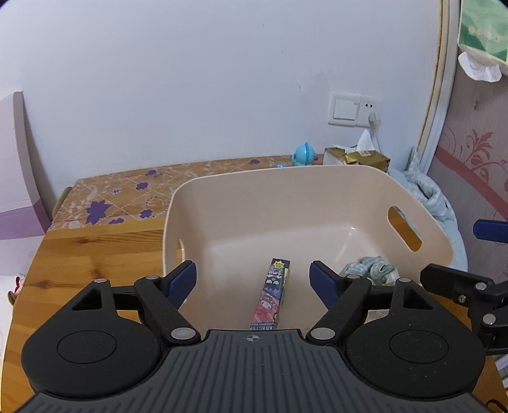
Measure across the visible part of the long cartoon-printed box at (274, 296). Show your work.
Actual span: about 2.5 cm
Opposite edges: (261, 292), (282, 299)
Span in the image = sqrt((282 - 261)^2 + (299 - 292)^2) = 22 px
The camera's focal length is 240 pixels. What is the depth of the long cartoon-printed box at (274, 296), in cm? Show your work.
Depth = focal length * actual span / span in the image = 240 * 2.5 / 22 = 27.3 cm
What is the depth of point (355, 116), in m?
0.564
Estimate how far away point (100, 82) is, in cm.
38.7
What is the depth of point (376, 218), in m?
0.337
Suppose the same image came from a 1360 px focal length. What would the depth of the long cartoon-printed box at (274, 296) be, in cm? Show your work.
Depth = focal length * actual span / span in the image = 1360 * 2.5 / 22 = 154.5 cm
